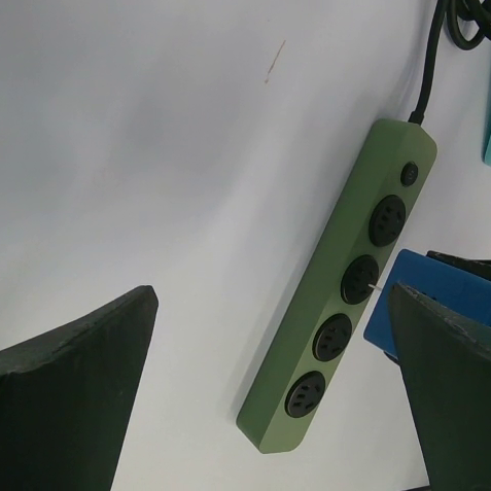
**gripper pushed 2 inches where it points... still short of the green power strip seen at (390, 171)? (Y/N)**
Y

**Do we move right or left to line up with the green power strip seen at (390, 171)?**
right

